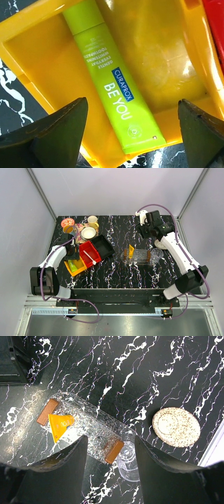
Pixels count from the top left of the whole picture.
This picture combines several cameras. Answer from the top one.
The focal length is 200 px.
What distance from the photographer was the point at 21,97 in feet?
0.838

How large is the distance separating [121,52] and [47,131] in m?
0.126

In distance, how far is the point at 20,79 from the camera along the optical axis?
138 millimetres

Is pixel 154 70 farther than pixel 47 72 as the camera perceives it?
Yes

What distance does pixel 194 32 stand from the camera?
0.333ft

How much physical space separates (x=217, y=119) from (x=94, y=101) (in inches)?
4.83

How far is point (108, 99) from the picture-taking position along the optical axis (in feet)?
0.588

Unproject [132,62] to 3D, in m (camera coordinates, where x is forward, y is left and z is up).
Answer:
(0.201, -0.020, 0.022)

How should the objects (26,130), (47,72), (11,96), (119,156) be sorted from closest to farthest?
(26,130) < (47,72) < (119,156) < (11,96)

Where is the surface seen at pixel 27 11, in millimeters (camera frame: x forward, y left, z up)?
(112, 45, 39)

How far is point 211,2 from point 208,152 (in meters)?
0.070

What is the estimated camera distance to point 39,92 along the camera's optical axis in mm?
144

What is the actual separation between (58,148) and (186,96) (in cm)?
15.5

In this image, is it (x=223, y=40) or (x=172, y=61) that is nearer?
(x=223, y=40)

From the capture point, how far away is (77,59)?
0.633 feet

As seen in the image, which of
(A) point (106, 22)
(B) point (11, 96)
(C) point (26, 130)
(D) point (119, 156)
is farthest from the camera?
(B) point (11, 96)

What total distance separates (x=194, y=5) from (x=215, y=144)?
6.5cm

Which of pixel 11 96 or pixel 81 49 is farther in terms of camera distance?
pixel 11 96

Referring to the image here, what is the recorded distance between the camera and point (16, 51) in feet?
0.435

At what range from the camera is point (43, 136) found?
0.263 feet

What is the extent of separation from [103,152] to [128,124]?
0.033m

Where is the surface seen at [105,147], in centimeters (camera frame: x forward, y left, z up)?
(18.9, 0.6, -5.7)

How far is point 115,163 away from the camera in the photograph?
0.640ft
